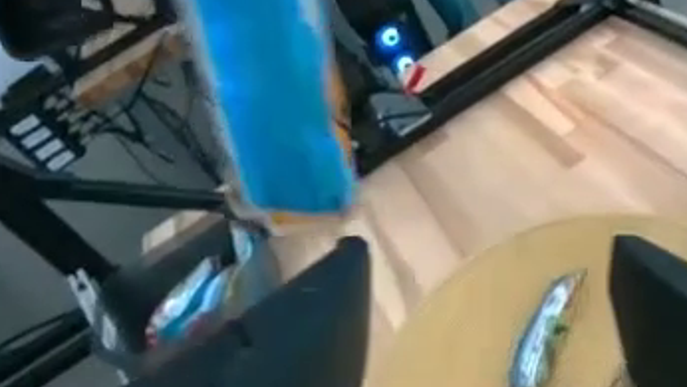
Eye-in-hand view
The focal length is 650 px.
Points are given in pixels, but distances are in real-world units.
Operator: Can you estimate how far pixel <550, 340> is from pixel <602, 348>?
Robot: around 4.1cm
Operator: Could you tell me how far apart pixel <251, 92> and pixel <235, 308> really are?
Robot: around 60.3cm
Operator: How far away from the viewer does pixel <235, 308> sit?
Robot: around 72.9cm
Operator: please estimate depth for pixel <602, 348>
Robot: around 49.9cm
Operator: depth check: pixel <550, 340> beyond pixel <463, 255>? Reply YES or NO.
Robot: NO
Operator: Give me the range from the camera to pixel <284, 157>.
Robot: around 15.9cm
